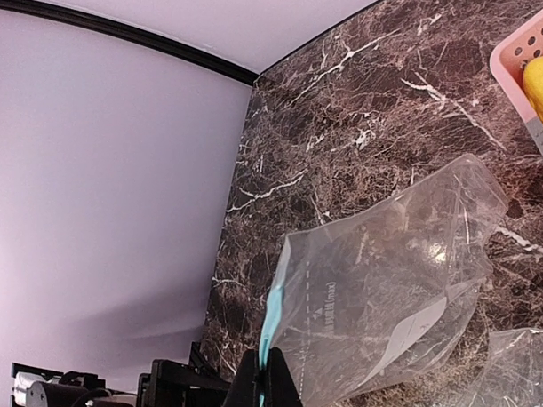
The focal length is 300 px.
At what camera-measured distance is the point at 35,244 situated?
0.516 m

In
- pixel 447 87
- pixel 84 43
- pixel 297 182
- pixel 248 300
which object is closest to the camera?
pixel 447 87

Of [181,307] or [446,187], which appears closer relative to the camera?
[446,187]

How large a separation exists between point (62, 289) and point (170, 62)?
601 millimetres

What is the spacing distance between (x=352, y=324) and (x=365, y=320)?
0.021m

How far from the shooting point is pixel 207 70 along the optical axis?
0.740 metres

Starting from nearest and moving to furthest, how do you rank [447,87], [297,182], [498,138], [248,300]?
[498,138]
[447,87]
[297,182]
[248,300]

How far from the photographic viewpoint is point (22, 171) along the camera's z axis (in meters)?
0.504

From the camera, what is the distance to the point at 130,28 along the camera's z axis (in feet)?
1.994

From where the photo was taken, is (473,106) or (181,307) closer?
(473,106)

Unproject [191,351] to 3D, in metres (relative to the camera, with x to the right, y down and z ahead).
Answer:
(-0.202, 0.377, 0.695)

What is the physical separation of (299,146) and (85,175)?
463 mm

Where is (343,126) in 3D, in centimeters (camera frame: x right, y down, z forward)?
(10.4, -11.1, 42.2)

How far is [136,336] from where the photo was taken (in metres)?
0.624

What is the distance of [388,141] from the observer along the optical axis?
1.131 ft

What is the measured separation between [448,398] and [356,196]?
0.255 metres

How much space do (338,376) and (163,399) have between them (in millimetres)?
203

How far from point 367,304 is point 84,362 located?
64.4 centimetres

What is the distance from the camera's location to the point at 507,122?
0.717ft

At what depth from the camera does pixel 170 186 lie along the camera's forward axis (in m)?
0.684

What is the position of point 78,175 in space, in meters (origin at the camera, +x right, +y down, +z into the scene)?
(-0.422, -0.063, 0.574)

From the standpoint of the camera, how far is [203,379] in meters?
0.232

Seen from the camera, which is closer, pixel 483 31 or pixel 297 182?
pixel 483 31
